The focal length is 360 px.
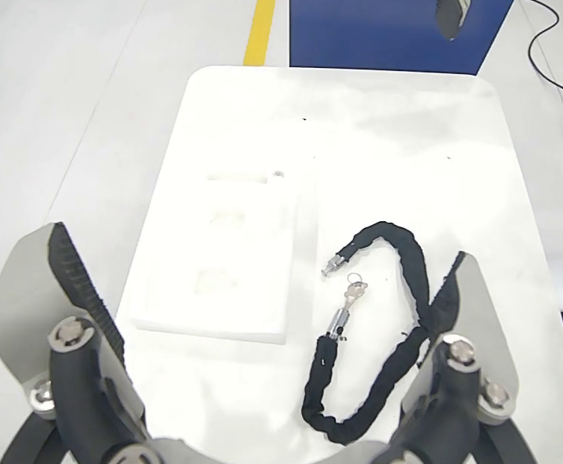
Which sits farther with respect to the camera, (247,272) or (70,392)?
(247,272)

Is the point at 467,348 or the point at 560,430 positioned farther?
the point at 560,430

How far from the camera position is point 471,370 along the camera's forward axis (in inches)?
3.11

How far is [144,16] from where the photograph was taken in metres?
1.836

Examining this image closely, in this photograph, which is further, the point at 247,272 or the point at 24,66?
the point at 24,66

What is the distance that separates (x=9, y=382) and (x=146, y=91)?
1229mm

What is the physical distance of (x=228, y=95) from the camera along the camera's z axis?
0.692m

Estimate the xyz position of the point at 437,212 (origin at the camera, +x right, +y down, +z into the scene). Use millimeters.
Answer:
(240, -30, 556)

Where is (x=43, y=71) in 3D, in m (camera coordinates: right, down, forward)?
(-1.142, -0.774, 1.645)

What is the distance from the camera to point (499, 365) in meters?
0.083

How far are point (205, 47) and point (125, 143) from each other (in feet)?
2.146

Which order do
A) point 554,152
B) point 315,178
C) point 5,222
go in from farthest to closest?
point 554,152 → point 5,222 → point 315,178

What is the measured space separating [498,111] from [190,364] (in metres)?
0.674

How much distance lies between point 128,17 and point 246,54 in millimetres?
724

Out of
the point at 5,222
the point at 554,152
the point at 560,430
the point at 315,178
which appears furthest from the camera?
the point at 554,152

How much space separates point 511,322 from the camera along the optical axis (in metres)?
0.469

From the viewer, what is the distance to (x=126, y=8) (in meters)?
1.870

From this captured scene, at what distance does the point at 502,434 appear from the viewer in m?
0.074

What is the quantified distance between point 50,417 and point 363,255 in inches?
18.81

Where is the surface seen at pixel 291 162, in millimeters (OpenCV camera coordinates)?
(16, -108, 563)

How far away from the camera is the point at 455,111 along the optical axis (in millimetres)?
658

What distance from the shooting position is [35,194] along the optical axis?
1306mm

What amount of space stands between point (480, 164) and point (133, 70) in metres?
1.584
